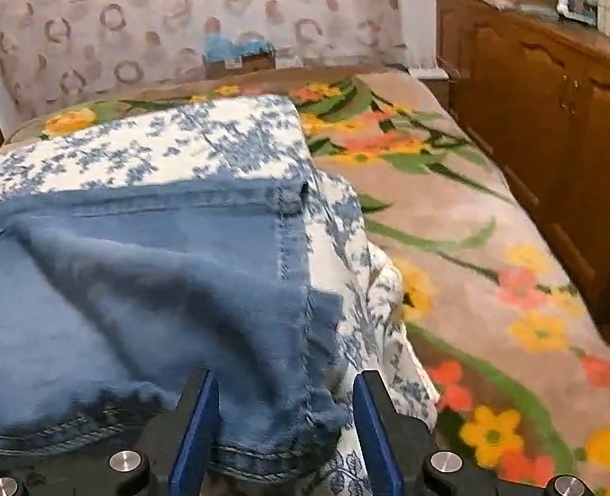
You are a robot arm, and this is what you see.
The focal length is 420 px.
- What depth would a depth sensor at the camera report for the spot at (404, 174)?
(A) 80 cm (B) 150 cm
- (A)
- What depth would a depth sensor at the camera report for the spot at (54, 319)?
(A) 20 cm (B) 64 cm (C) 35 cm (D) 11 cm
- (A)
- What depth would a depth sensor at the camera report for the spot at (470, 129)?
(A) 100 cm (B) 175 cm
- (B)
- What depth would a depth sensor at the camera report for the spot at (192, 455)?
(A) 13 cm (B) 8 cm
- (B)
